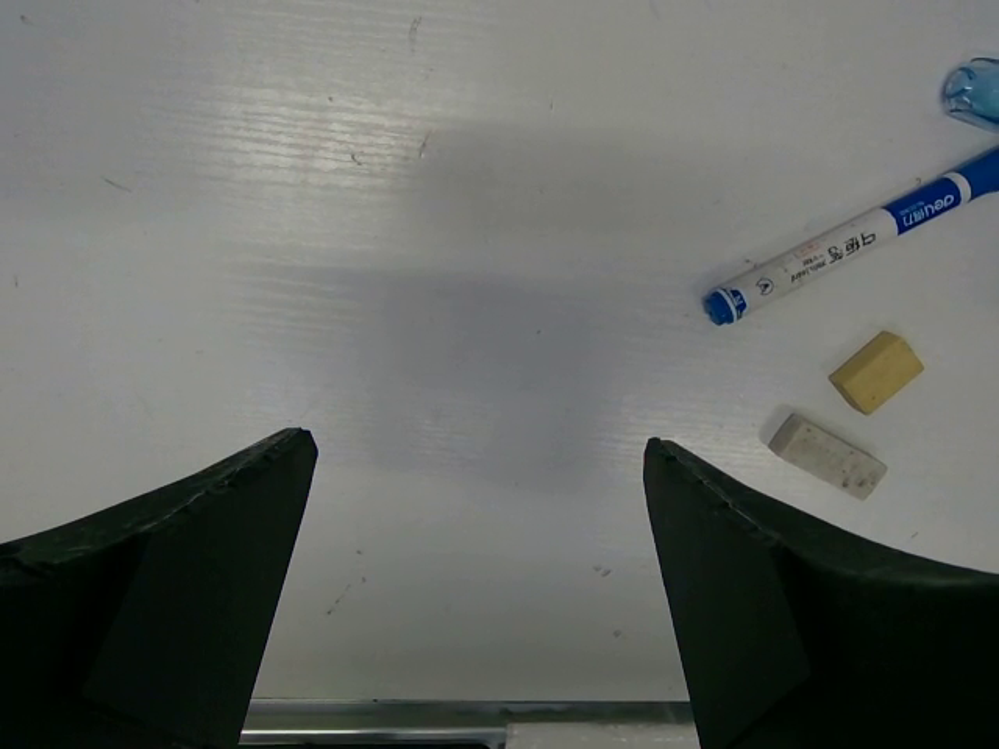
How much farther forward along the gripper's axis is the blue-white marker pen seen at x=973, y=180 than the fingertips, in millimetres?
Something like 137 mm.
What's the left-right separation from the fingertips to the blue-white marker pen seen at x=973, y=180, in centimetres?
About 19.6 cm right.
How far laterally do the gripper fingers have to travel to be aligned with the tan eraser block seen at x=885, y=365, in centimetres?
17.6 cm right, approximately.
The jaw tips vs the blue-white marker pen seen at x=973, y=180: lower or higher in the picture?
In the picture, the jaw tips appear lower than the blue-white marker pen seen at x=973, y=180.
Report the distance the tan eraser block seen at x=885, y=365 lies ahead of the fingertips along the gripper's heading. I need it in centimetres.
9.5 cm or so.
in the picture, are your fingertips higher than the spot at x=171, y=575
Yes.
